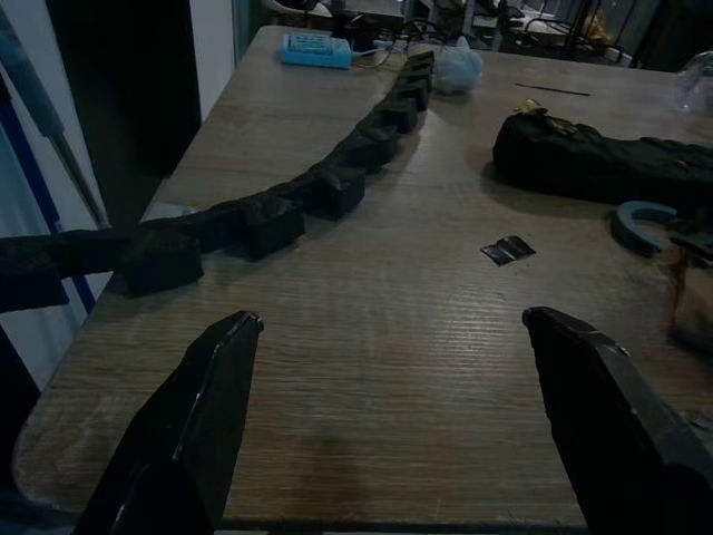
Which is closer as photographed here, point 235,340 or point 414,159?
point 235,340

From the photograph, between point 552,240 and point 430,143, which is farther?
point 430,143

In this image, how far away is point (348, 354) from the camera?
6.77 inches

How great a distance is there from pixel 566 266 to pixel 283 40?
0.405m

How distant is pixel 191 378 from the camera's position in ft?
0.247

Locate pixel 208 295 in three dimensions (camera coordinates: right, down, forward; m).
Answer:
(-0.063, 0.013, 0.190)

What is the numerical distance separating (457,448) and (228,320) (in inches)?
3.55

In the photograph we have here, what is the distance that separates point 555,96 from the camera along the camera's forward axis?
51.1cm

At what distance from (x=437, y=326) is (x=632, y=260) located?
5.31 inches

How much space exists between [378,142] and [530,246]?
0.116 metres

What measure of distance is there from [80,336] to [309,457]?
9.8 centimetres

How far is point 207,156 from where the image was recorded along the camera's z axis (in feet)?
0.989

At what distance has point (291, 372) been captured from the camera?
6.46 inches

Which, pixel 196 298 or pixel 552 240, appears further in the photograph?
pixel 552 240

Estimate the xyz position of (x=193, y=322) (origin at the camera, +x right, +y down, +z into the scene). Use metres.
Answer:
(-0.066, 0.023, 0.178)

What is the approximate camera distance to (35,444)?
138 millimetres

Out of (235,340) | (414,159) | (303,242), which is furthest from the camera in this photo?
(414,159)

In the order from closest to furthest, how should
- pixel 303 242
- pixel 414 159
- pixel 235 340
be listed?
pixel 235 340
pixel 303 242
pixel 414 159

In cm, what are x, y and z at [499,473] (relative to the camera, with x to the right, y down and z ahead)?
(4.3, 6.5, 14.2)

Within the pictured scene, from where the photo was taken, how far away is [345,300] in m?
0.196

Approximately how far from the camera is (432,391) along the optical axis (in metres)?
0.164

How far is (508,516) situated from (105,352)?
0.144 metres

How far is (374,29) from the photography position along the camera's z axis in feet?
1.810
